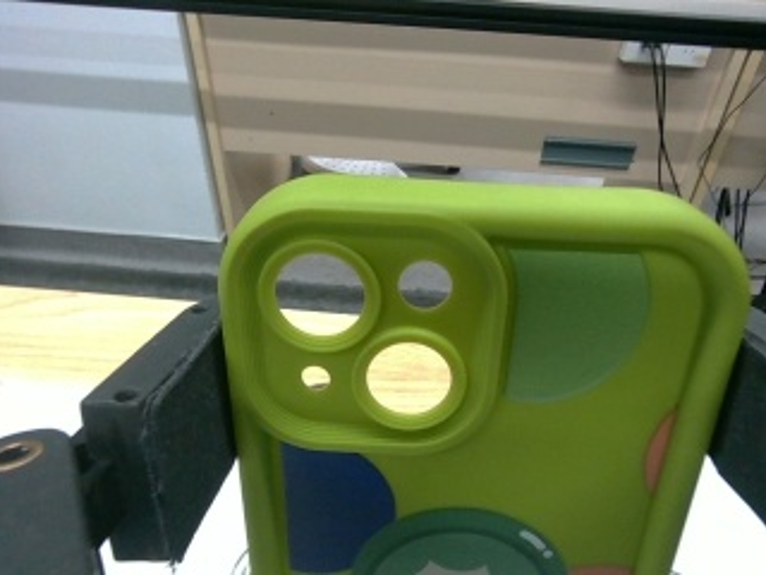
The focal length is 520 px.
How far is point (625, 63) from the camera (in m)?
1.088
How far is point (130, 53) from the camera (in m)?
1.139
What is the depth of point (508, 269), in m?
0.066
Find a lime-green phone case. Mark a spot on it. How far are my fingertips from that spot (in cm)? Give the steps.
Where the fingertips would meet: pixel (458, 326), depth ≈ 11.2 cm
Lime-green phone case: pixel (523, 477), depth ≈ 7.7 cm
Ahead = object depth - fingertip depth = 7.7 - 11.2 = -3.5 cm
Right of the fingertips ≈ 0.7 cm
Down from the fingertips ≈ 2.0 cm
Straight-line distance = √(ahead² + right² + down²) = √((-3.5)² + 0.7² + 2.0²) = 4.1 cm
